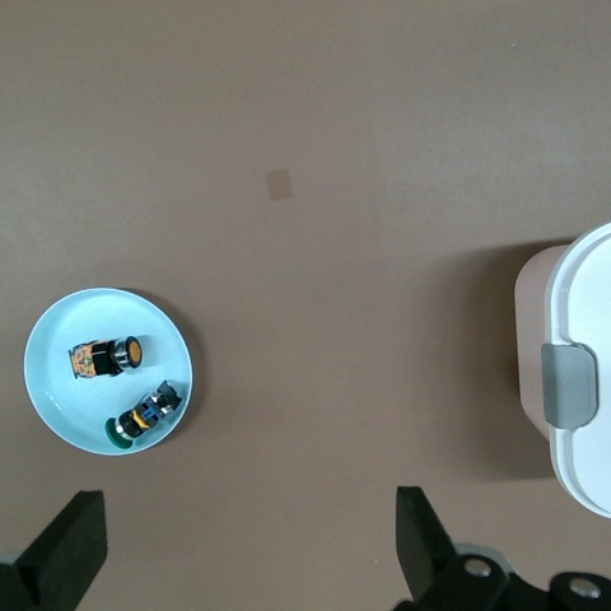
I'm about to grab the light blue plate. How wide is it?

roughly 18.6 cm

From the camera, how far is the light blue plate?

roughly 55.5 cm

